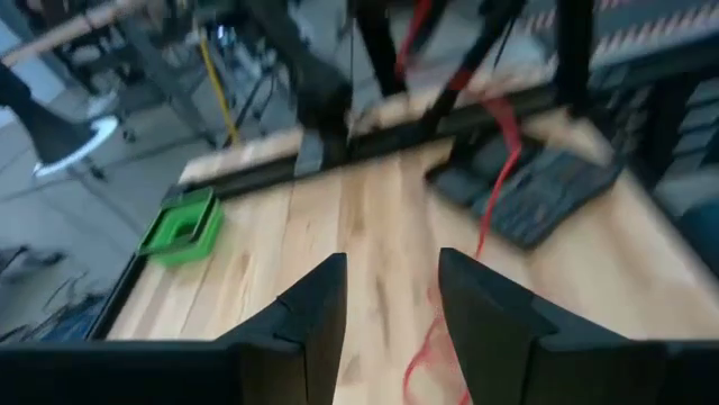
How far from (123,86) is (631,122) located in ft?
11.356

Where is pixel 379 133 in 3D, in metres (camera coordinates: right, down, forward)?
(0.028, -0.124, 0.623)

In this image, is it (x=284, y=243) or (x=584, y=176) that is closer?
(x=584, y=176)

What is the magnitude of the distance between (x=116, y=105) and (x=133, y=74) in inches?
12.23

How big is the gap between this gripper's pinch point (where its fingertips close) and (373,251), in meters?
0.367

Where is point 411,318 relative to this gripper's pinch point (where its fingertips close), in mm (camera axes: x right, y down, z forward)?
(43, 102, 280)

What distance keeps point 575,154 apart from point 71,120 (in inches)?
76.75

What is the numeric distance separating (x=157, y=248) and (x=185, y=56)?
2.731m

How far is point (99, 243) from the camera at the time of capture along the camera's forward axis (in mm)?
2190

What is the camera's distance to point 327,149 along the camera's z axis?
607mm

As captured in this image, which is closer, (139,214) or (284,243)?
(284,243)

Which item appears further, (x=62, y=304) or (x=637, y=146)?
(x=62, y=304)

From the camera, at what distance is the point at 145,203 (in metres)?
2.320

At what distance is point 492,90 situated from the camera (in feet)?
2.044

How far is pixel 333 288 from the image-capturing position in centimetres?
7.9

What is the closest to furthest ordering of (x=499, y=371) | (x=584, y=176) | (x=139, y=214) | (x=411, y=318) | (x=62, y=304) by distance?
(x=499, y=371)
(x=411, y=318)
(x=584, y=176)
(x=62, y=304)
(x=139, y=214)

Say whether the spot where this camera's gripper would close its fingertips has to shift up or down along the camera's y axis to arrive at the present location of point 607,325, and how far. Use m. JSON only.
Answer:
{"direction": "down", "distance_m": 0.087}

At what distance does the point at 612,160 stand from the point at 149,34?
109.16 inches

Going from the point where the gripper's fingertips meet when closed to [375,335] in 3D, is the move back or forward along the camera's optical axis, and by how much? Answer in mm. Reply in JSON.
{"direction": "forward", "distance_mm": 280}

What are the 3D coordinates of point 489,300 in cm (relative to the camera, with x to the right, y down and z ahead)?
(2.5, 1.9, 7.3)

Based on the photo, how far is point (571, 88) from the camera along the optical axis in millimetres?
508

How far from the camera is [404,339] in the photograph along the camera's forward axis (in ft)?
1.237

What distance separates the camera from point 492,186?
0.466 m

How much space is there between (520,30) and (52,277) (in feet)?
10.605

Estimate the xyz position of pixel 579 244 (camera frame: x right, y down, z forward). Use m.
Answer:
(0.230, 0.041, 0.384)

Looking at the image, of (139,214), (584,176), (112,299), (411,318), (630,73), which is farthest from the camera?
(139,214)

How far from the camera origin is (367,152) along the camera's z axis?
1.977 feet
